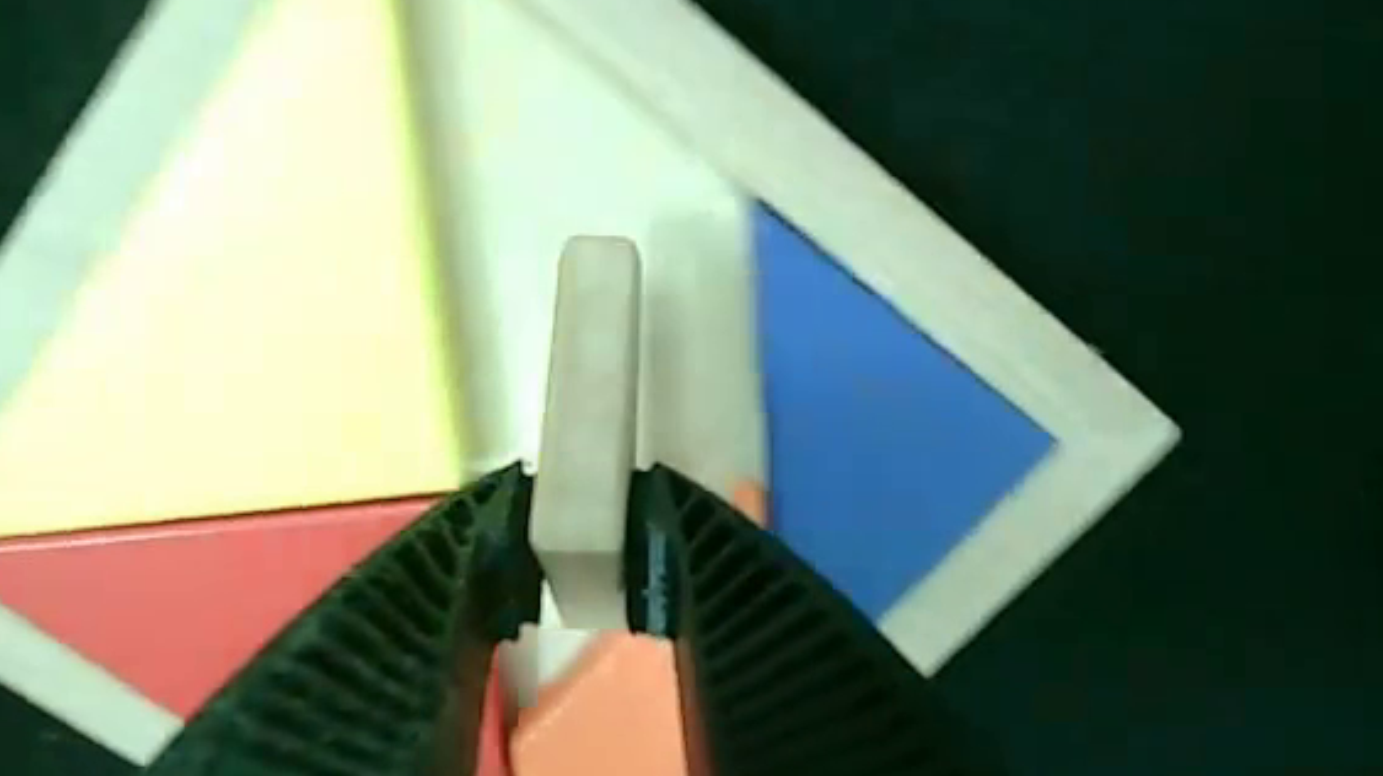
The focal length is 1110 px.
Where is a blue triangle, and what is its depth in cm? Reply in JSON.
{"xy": [892, 448], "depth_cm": 14.2}
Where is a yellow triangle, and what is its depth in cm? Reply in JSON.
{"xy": [249, 359], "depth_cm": 13.8}
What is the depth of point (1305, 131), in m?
0.13
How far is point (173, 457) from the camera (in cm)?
14.1
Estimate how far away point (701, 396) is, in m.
0.14
